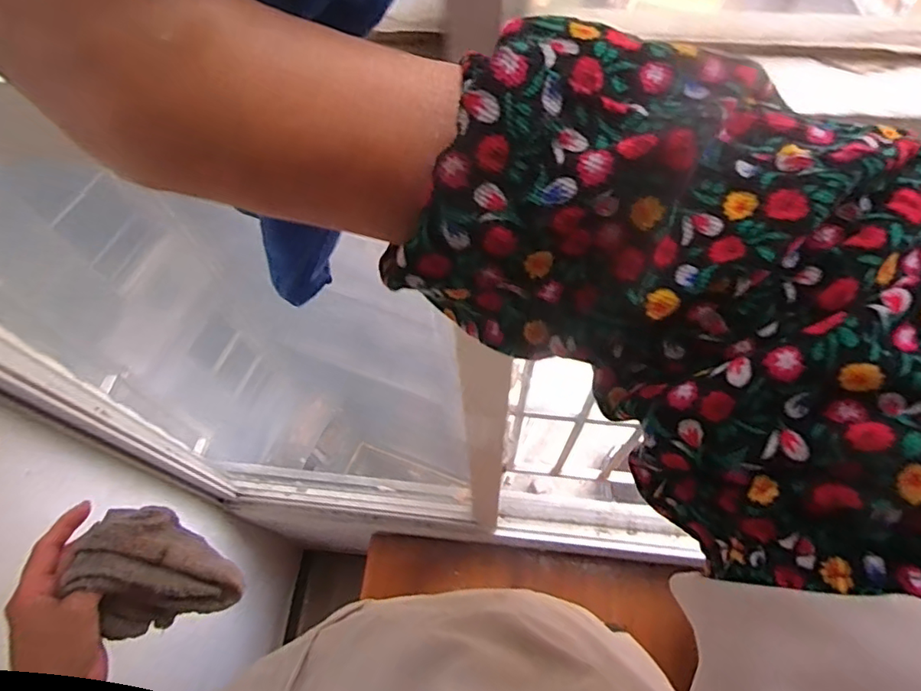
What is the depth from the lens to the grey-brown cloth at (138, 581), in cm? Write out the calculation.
Edge pixels: (56, 574), (243, 574)
Physical size parallel to the image plane ≈ 15.8 cm
Size in pixels = 243 - 56 = 187 px
Focal length ≈ 540 px
Distance = focal length · physical size / size in pixels = 540 · 15.8 / 187 = 45.6 cm
